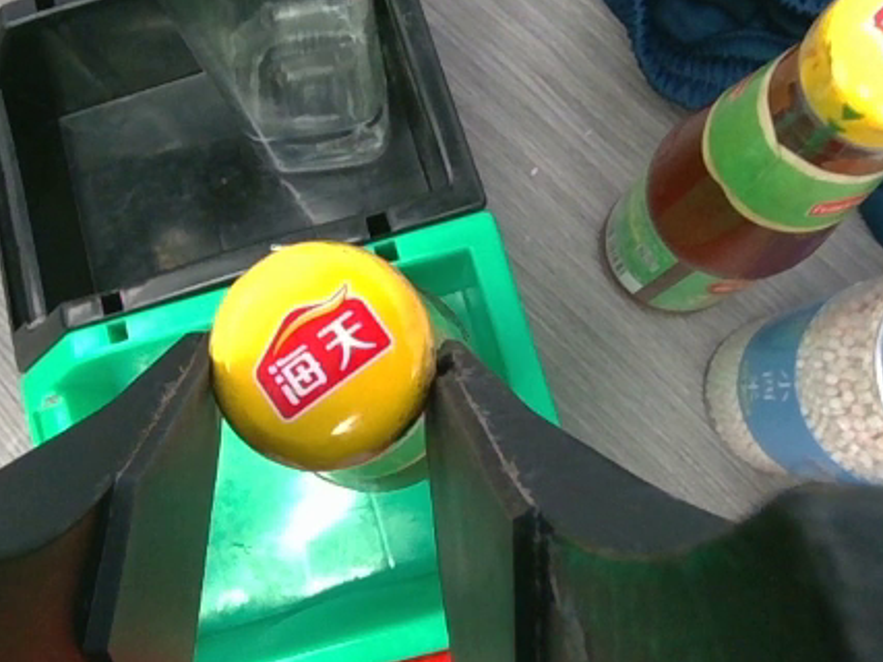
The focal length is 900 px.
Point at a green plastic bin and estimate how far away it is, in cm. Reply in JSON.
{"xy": [319, 588], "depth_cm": 33.1}
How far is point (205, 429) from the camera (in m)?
0.13
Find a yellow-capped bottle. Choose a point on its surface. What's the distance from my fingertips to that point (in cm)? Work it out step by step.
Where the fingertips would meet: at (318, 358), depth ≈ 14.9 cm
Yellow-capped bottle: at (770, 164), depth ≈ 20.1 cm
Ahead = object depth - fingertip depth = 20.1 - 14.9 = 5.2 cm
Right of the fingertips ≈ 10.1 cm
Down from the fingertips ≈ -3.7 cm
Straight-line distance = √(ahead² + right² + down²) = √(5.2² + 10.1² + (-3.7)²) = 11.9 cm
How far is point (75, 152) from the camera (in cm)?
38.1
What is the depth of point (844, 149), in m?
0.18
